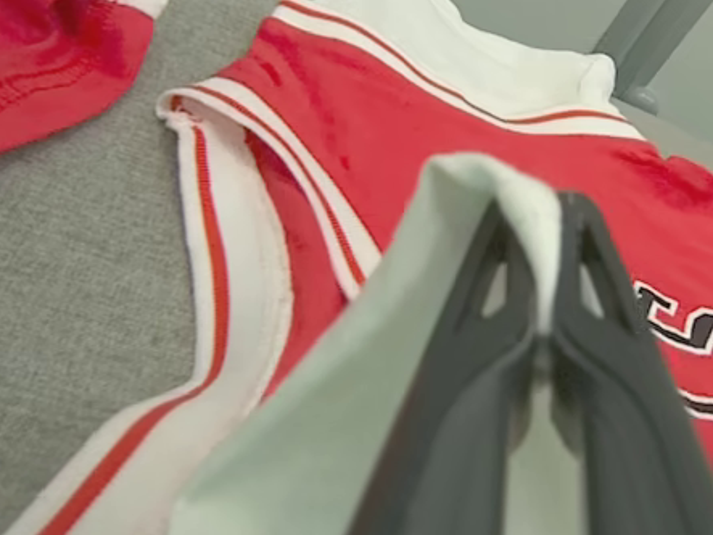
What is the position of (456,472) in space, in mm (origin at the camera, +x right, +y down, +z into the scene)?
(8, 17, 66)

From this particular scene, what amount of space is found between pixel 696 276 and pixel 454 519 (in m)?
0.24

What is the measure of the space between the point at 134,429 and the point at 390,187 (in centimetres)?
10.4

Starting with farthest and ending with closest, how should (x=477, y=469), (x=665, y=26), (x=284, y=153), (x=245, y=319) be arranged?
(x=665, y=26) > (x=284, y=153) > (x=245, y=319) > (x=477, y=469)

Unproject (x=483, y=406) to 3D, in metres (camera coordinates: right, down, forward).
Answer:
(0.011, 0.012, 0.071)

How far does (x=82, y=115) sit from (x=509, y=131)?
14.5cm

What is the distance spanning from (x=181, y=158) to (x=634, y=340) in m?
0.16

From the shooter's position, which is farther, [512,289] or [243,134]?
[243,134]

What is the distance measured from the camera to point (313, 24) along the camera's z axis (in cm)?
27.0

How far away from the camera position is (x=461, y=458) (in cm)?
6.7

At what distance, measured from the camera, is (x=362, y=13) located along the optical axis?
0.953 feet

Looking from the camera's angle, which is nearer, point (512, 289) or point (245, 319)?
point (512, 289)

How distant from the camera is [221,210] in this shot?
0.694 ft

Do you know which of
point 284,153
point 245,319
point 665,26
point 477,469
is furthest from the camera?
point 665,26

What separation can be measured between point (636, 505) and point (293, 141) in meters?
0.18

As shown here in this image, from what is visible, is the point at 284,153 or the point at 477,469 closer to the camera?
the point at 477,469

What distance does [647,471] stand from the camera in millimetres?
65

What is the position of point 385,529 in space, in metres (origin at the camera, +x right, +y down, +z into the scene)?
(0.003, 0.020, 0.062)

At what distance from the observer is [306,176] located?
217mm

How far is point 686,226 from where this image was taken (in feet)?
0.98

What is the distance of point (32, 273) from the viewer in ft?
0.61

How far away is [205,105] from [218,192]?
0.095ft

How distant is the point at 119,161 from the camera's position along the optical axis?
214mm
